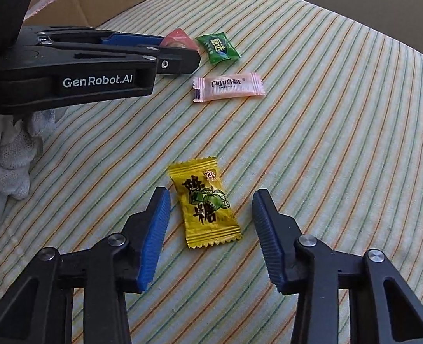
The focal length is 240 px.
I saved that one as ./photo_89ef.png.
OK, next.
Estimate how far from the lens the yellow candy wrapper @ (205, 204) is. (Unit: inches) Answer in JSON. {"value_in": 4.8}
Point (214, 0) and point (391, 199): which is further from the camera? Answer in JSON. {"value": "point (214, 0)"}
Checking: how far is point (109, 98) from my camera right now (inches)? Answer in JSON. {"value_in": 3.8}
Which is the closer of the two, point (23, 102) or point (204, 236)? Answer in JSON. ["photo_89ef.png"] {"value": "point (23, 102)"}
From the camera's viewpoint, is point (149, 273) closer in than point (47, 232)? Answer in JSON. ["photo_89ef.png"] {"value": true}
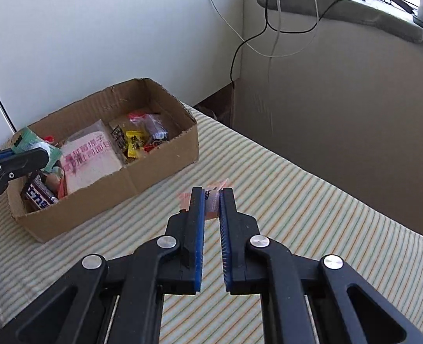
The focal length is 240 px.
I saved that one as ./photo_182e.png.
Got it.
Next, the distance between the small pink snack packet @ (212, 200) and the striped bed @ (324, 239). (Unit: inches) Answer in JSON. {"value_in": 7.5}
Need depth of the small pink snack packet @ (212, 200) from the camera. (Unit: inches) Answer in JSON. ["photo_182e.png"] {"value_in": 5.0}
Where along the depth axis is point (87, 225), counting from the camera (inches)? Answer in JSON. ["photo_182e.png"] {"value_in": 10.3}
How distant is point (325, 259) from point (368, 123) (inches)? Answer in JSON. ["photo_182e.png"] {"value_in": 21.8}
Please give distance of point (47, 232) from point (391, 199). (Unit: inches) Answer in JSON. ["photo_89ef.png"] {"value_in": 8.5}
